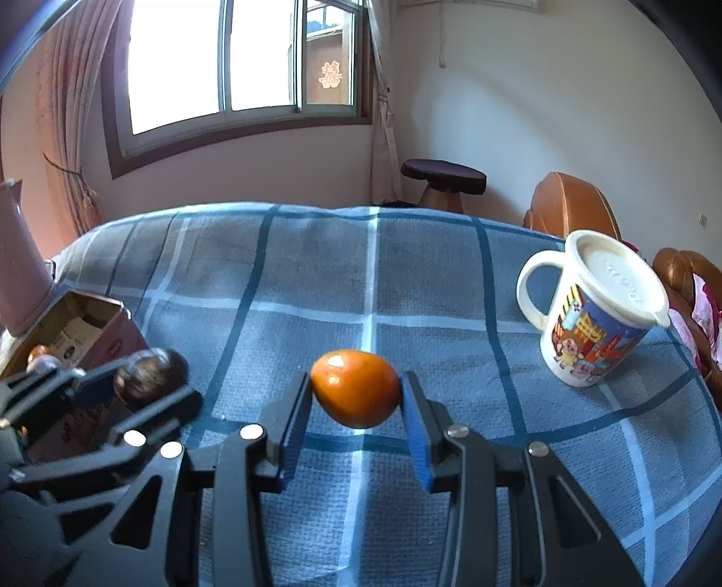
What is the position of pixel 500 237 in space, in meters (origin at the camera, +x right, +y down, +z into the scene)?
(0.142, -0.069, 0.233)

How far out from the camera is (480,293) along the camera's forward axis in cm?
22.1

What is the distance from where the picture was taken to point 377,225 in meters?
0.242

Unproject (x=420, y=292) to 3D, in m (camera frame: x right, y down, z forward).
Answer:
(0.056, -0.013, 0.225)

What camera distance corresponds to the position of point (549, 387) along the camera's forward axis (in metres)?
0.166

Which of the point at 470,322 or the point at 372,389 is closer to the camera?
the point at 372,389

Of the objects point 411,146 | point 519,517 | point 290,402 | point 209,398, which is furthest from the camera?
point 411,146

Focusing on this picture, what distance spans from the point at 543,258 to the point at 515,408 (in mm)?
111

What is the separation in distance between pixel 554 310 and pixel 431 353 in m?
0.104

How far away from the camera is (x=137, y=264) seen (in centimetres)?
24.9

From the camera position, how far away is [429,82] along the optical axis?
163.8 centimetres

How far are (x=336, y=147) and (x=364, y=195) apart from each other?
57.4 centimetres

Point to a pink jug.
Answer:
(17, 267)

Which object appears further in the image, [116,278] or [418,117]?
[418,117]

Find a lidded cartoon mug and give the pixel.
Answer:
(595, 311)

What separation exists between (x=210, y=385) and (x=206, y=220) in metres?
0.184

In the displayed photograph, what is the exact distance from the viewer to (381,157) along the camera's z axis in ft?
6.650

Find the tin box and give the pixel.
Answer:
[85, 324]

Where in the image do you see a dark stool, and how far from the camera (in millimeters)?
[444,179], 1608 millimeters

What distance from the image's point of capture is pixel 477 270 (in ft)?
0.739

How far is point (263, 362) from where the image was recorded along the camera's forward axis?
185 mm

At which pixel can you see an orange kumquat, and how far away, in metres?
(356, 394), 0.104 metres

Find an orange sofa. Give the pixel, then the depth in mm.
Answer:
[572, 205], 748 mm
